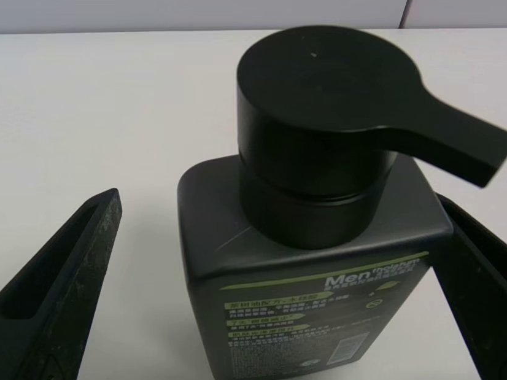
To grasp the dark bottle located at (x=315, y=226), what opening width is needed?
2.5 inches

